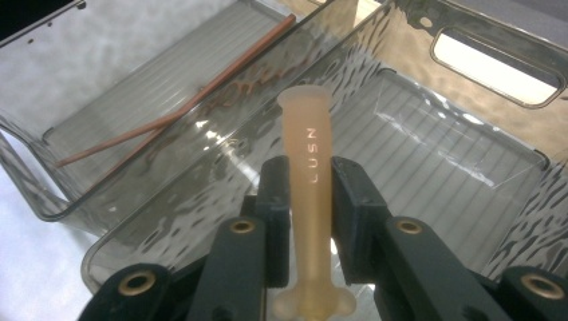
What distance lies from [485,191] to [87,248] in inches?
11.32

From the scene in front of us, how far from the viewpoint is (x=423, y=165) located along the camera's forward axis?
219mm

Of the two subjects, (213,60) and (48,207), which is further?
(213,60)

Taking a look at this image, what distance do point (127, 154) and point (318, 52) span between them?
171 mm

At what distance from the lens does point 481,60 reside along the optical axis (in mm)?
206

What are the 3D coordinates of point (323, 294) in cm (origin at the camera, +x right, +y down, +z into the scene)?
(1.1, 3.7, 7.9)

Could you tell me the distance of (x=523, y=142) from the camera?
0.729 ft

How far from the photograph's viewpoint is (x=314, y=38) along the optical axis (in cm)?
20.5

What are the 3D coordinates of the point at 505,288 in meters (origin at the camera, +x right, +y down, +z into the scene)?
(0.043, 0.025, 0.056)

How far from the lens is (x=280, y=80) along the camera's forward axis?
0.20 meters

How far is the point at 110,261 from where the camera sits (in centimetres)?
13.4

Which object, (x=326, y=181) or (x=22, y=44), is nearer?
(x=326, y=181)

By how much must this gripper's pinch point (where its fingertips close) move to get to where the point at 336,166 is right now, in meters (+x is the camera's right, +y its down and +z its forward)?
(0.008, -0.005, -0.022)

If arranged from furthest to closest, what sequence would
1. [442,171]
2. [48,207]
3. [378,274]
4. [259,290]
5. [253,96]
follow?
[442,171], [253,96], [48,207], [378,274], [259,290]

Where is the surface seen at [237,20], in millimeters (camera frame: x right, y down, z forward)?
(-49, -150, 310)

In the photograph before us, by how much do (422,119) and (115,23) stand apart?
271 mm

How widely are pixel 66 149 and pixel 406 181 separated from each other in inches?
10.96

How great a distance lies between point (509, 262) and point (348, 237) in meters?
0.15

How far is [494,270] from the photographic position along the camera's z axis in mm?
173

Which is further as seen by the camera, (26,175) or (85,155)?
(85,155)

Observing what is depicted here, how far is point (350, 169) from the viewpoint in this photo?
90 mm

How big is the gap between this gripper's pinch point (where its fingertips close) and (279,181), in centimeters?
3.1

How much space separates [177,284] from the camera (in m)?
0.06

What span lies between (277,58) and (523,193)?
0.645 ft

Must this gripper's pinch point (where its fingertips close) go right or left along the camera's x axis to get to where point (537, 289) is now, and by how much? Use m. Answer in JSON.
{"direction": "right", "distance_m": 0.038}

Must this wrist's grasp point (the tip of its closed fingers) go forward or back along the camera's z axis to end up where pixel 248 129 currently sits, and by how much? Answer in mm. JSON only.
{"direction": "forward", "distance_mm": 51}

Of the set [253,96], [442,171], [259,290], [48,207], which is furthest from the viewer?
[442,171]
